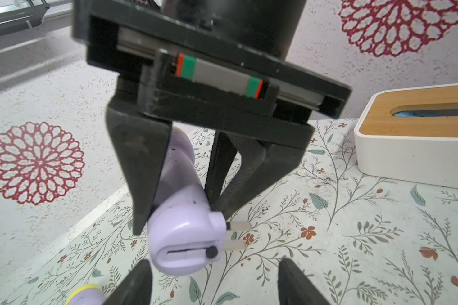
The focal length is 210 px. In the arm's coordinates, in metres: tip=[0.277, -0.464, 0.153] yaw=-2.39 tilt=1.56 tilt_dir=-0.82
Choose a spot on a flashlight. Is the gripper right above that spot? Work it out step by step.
Flashlight: at (183, 240)
Spot straight below the gripper: (218, 268)
Offset right in the picture ≈ -0.012 m
Offset up in the picture ≈ 0.007 m
Picture right, in the arm's axes = (cos(yaw), sin(yaw)) = (cos(-2.39), sin(-2.39)) = (-0.731, -0.683)
Picture up, in the arm's axes = (-sin(yaw), cos(yaw)) = (0.683, -0.731)
Move = offset right × picture right + offset up × picture up = -0.012 × (-0.731, -0.683) + 0.007 × (0.683, -0.731) = (0.014, 0.003) m
Target = tip + move = (0.277, -0.464) + (0.014, 0.003) = (0.291, -0.461) m
Distance to move = √(0.014² + 0.003²) = 0.014 m
Lined up (within 0.02 m)? 0.014 < 0.02, so yes
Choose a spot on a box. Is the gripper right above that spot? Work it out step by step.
Box: at (419, 156)
Spot straight below the gripper: (218, 268)
Offset right in the picture ≈ 0.197 m
Offset up in the picture ≈ 0.140 m
Picture right, in the arm's axes = (cos(yaw), sin(yaw)) = (cos(-2.39), sin(-2.39)) = (-0.731, -0.683)
Picture up, in the arm's axes = (-sin(yaw), cos(yaw)) = (0.683, -0.731)
Move = offset right × picture right + offset up × picture up = 0.197 × (-0.731, -0.683) + 0.140 × (0.683, -0.731) = (-0.048, -0.237) m
Target = tip + move = (0.277, -0.464) + (-0.048, -0.237) = (0.229, -0.701) m
Distance to move = √((-0.048)² + (-0.237)²) = 0.242 m
Lined up (within 0.02 m)? 0.242 ≥ 0.02, so no
